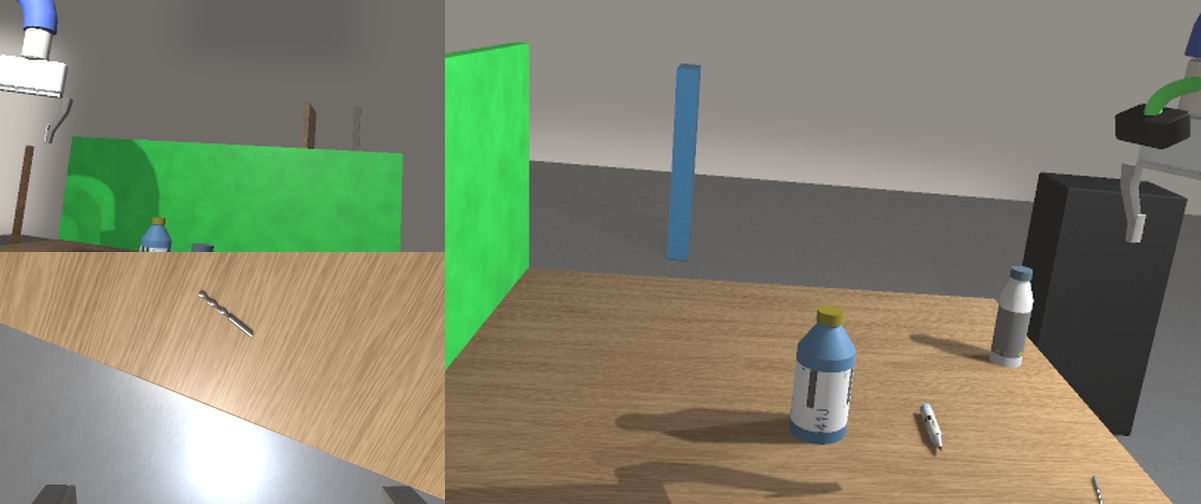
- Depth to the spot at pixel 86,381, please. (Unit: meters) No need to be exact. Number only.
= 1.07
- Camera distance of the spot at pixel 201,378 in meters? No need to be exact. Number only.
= 0.39
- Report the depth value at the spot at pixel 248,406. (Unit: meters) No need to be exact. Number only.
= 0.40
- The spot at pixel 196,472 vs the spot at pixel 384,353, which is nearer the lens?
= spot at pixel 384,353
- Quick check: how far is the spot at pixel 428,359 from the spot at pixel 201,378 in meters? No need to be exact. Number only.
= 0.19
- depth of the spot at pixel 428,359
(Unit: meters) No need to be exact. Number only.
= 0.39
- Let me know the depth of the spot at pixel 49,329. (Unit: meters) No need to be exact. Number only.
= 0.38
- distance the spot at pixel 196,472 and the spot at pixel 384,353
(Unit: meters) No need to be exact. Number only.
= 0.82
